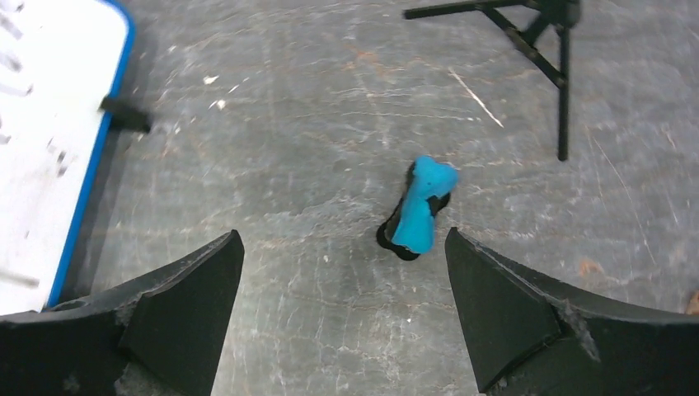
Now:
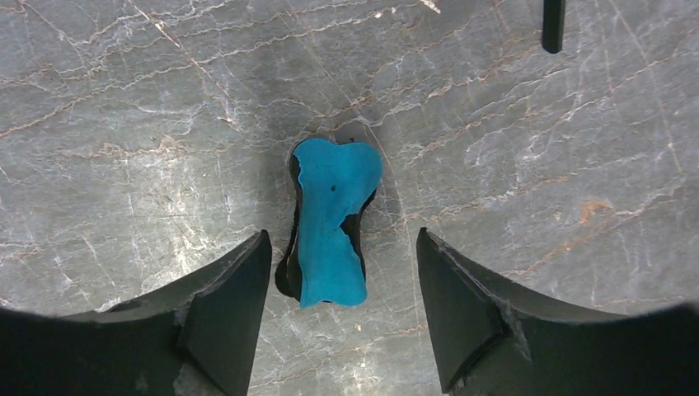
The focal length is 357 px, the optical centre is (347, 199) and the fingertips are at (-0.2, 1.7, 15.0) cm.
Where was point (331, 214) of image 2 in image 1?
[424, 196]
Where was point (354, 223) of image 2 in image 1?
[435, 206]
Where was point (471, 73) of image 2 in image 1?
[514, 159]
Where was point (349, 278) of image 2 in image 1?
[424, 233]
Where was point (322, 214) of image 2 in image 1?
[419, 194]
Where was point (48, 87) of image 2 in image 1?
[312, 104]
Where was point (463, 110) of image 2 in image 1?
[507, 177]
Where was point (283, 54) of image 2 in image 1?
[419, 122]
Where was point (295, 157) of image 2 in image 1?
[413, 163]
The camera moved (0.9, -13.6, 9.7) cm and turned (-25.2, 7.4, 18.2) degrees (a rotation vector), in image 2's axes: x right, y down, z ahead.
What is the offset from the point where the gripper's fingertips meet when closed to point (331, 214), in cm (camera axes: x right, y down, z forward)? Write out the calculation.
Same point in image 1: (424, 196)
Lens distortion: small
With the camera's turn undone = (424, 196) rotated by (25.2, -7.4, -18.2) degrees = (351, 12)
Parallax in y = 12 - 214 = -202 px
Pixels from centre = 12 - 199 = -187 px
Depth = (focal length * move down - pixels from centre * move ahead) / parallax = (357 * (-13.6) - (-187) * 9.7) / (-202) = (-4855.2 - (-1813.9)) / (-202) = -3041.3 / (-202) = 15.1 cm
Right of the camera = (x - centre x) * depth / focal length = (331 - 347) * 15.1 / 357 = -0.7 cm
Down from the camera = (y - centre y) * depth / focal length = (214 - 199) * 15.1 / 357 = 0.6 cm
From the fingertips = (right, down, depth) - fingertips = (-0.7, 0.6, 15.1) - (-0.2, 1.7, 15.0) = (-0.5, -1.1, 0.1) cm
Between the fingers? maybe
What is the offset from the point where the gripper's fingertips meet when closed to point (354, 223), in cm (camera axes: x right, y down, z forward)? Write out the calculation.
Same point in image 1: (435, 206)
Lens distortion: small
With the camera's turn undone = (435, 206) rotated by (25.2, -7.4, -18.2) degrees = (365, 20)
Parallax in y = 20 - 223 = -203 px
Pixels from centre = 20 - 199 = -179 px
Depth = (focal length * move down - pixels from centre * move ahead) / parallax = (357 * (-13.6) - (-179) * 9.7) / (-203) = (-4855.2 - (-1736.3)) / (-203) = -3118.9 / (-203) = 15.4 cm
Right of the camera = (x - centre x) * depth / focal length = (354 - 347) * 15.4 / 357 = 0.3 cm
Down from the camera = (y - centre y) * depth / focal length = (223 - 199) * 15.4 / 357 = 1.0 cm
From the fingertips = (right, down, depth) - fingertips = (0.3, 1.0, 15.4) - (-0.2, 1.7, 15.0) = (0.5, -0.7, 0.4) cm
Between the fingers? maybe
